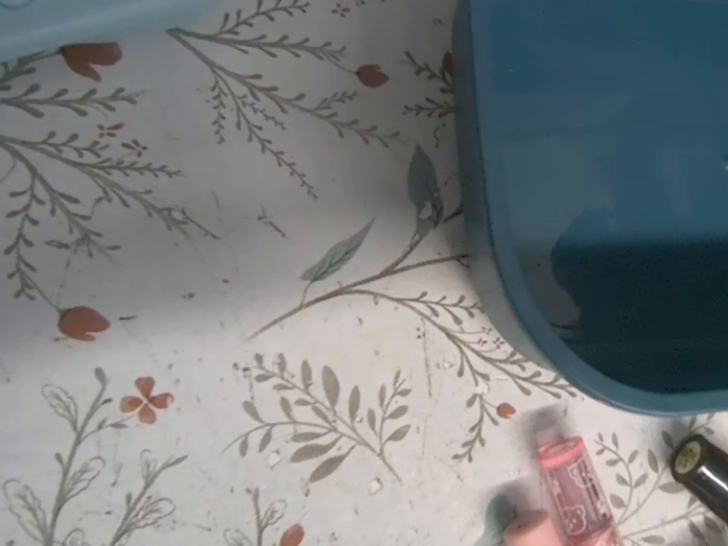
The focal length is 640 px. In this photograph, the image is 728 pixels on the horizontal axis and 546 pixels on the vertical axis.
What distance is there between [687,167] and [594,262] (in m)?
0.055

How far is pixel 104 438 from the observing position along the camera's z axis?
20.2cm

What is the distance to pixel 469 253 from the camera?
212 millimetres

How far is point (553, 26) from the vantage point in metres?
0.227

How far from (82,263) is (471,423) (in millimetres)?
122

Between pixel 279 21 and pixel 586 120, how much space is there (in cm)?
10.8

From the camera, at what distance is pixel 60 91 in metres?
0.214

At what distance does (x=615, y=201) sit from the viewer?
0.222 meters

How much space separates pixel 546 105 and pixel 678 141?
0.055 meters

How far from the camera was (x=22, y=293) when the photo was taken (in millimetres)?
205

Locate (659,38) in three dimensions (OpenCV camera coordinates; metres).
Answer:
(0.114, -0.085, 0.232)

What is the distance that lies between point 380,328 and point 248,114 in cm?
7.4

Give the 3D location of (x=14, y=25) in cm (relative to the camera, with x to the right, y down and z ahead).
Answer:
(-8.4, -5.9, 19.5)

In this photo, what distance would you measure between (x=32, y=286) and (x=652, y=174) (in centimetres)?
19.9

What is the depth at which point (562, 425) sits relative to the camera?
0.214 metres

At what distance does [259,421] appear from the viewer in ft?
0.675

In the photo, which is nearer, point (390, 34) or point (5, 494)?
point (5, 494)

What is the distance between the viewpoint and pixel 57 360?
0.204 metres

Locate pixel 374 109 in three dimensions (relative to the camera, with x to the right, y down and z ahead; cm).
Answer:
(0.6, -5.1, 22.3)
